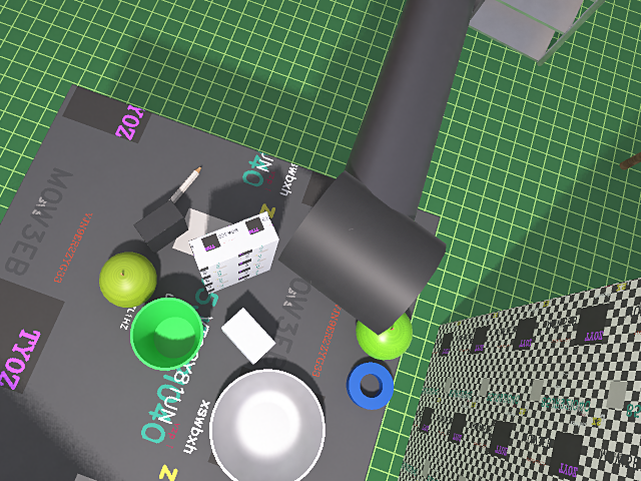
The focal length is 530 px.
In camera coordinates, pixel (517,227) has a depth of 175.0 centimeters.
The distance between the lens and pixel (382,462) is 151.5 centimeters.
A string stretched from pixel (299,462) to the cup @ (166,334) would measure 24.7 centimeters.
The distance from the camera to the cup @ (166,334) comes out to 72.8 centimeters.
